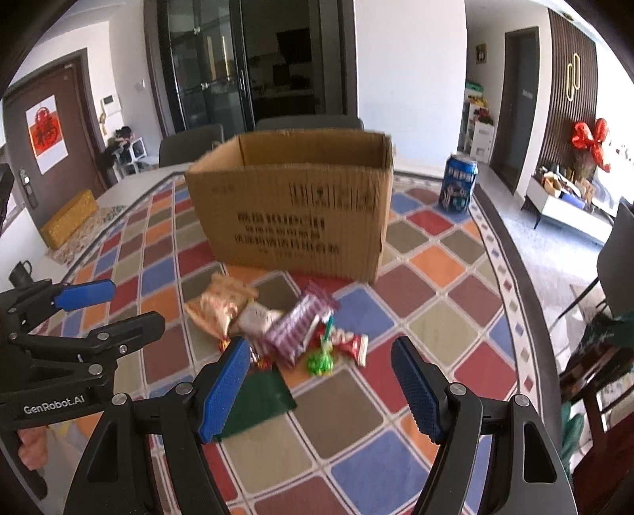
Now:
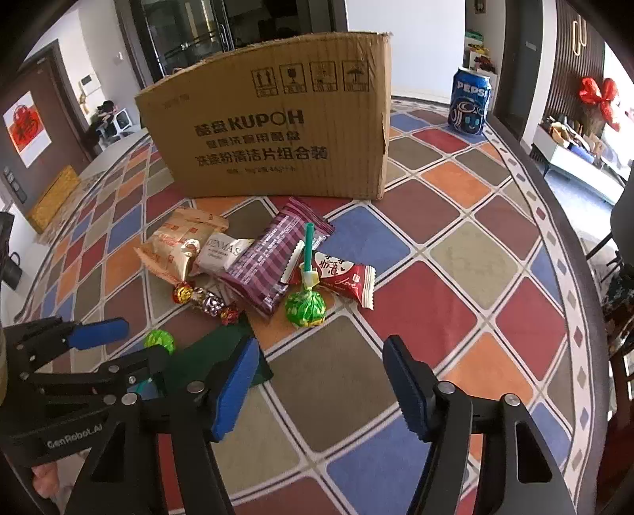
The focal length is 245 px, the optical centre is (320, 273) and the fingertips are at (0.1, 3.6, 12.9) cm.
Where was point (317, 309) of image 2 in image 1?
[328, 364]
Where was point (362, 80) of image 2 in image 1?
[370, 204]
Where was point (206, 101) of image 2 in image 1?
[250, 196]
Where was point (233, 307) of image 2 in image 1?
[267, 359]
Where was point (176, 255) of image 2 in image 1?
[220, 316]
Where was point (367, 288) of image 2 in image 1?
[362, 351]
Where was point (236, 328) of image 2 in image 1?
[269, 373]
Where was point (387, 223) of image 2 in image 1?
[379, 302]
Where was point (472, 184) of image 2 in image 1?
[450, 266]
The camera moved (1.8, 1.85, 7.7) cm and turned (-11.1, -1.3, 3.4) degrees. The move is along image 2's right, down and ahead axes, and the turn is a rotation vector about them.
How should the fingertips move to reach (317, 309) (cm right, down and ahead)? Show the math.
In image 1: (328, 364)
Lens distortion: small
With the camera's turn undone = (328, 364) rotated by (11.1, 1.3, -3.4) degrees = (337, 312)
Parallax in x = 337 - 317 = 20 px
Pixels from centre = 337 - 320 = 17 px
Depth = (focal length * move right - pixels from centre * move ahead) / parallax = (245 * 1.8 - 17 * 7.7) / 20 = (441 - 130.9) / 20 = 310.1 / 20 = 15.5 cm
Right of the camera = (x - centre x) * depth / focal length = (317 - 320) * 15.5 / 245 = -0.2 cm
Down from the camera = (y - centre y) * depth / focal length = (309 - 273) * 15.5 / 245 = 2.3 cm
From the fingertips = (right, down, depth) - fingertips = (-0.2, 2.3, 15.5) - (0.1, 3.6, 12.9) = (-0.3, -1.3, 2.6) cm
If I closed now, would that point be between the fingertips? no
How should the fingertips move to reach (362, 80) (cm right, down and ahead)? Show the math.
In image 1: (370, 204)
Lens distortion: too large to triangulate
Depth ≈ 12.1 cm
Right of the camera ≈ 2.7 cm
Down from the camera ≈ -12.5 cm
From the fingertips = (right, down, depth) - fingertips = (2.7, -12.5, 12.1) - (0.1, 3.6, 12.9) = (2.6, -16.1, -0.8) cm
If I closed now, would that point be between the fingertips? no
